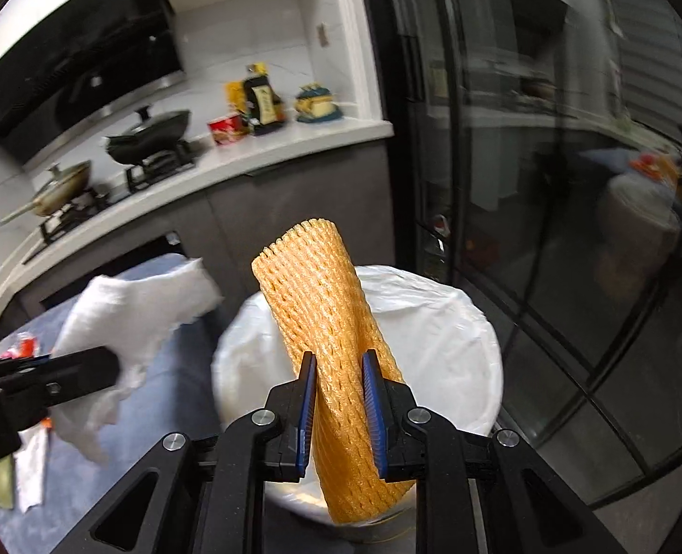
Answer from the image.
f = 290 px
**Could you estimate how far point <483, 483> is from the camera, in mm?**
About 59 millimetres.

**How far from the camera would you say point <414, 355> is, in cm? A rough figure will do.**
I'd estimate 36 centimetres.

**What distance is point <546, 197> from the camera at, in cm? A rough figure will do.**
The camera is 42 centimetres from point <546, 197>.

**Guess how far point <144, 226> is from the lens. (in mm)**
Its depth is about 645 millimetres.

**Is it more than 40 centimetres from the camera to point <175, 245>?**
yes

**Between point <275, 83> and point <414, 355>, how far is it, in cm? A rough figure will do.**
roughly 121 centimetres

